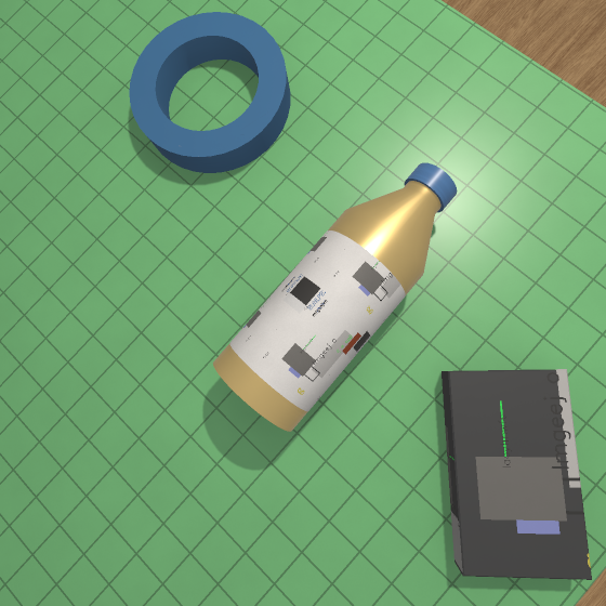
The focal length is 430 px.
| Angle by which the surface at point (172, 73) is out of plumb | 0° |
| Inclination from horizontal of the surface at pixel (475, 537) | 0° |
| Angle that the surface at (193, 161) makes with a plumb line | 1° |
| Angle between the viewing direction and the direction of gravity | 11° |
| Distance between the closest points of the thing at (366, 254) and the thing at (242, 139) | 8.6 centimeters |
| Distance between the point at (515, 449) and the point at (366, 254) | 14.3 centimeters |
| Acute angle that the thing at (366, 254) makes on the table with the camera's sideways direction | 49° |
